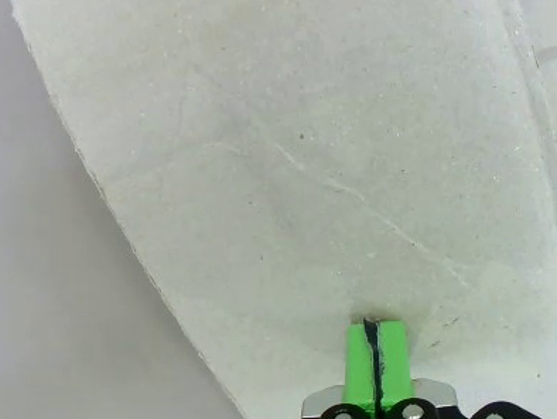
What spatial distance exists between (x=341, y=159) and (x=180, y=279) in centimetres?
6.1

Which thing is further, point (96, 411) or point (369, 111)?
point (96, 411)

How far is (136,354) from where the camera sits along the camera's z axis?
25.3 centimetres

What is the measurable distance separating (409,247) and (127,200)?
0.263ft

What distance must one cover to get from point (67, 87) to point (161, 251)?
54mm

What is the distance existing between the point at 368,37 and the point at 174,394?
0.22m

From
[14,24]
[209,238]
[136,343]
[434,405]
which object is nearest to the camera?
[434,405]

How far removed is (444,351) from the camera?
14.8 cm

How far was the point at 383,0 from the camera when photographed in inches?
4.35

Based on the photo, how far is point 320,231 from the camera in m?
0.14

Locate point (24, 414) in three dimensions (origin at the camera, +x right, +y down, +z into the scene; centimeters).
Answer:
(-15.9, 12.1, 26.9)

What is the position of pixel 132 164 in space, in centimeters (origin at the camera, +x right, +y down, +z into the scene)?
(-4.1, -1.2, 13.8)

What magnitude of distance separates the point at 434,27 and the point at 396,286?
0.07 meters

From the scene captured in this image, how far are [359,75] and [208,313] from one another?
0.275ft

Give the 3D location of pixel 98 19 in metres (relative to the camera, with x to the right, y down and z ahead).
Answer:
(-0.048, -0.050, 0.123)

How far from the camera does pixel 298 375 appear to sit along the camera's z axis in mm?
159

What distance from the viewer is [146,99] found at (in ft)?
0.43

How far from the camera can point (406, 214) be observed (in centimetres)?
13.1

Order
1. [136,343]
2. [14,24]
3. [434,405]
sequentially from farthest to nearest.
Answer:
[136,343]
[14,24]
[434,405]

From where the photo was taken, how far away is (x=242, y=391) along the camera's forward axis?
0.542 ft

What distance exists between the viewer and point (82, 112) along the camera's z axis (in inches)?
5.29

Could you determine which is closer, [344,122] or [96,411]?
[344,122]

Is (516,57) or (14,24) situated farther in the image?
(14,24)
